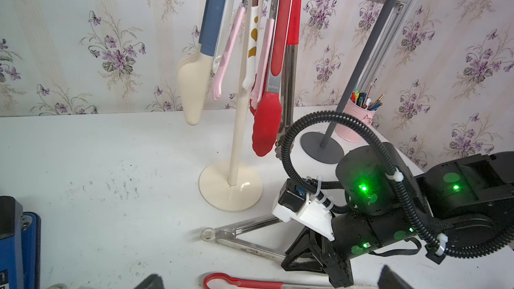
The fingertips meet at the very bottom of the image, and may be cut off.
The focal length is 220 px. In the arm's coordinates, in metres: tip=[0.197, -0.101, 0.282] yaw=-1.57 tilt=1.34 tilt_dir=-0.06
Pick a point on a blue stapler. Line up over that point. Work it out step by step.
Blue stapler: pixel (12, 226)
Spot straight below the gripper: below the picture
Gap right in the picture: about -0.299 m
Gap up in the picture: about 0.127 m
Picture right, in the arm's axes = (cos(yaw), sin(yaw)) = (cos(-1.57), sin(-1.57)) = (0.001, -1.000)
Picture up, in the arm's axes = (-sin(yaw), cos(yaw)) = (1.000, 0.001)
Move = gap right * picture right + gap up * picture up = -0.299 * (0.001, -1.000) + 0.127 * (1.000, 0.001) = (0.127, 0.299) m
New position = tip + move = (0.197, -0.101) + (0.127, 0.299) = (0.324, 0.198) m
Distance to move = sqrt(0.127^2 + 0.299^2) = 0.325 m
Lined up to begin with (within 0.02 m)? 0.325 >= 0.02, so no
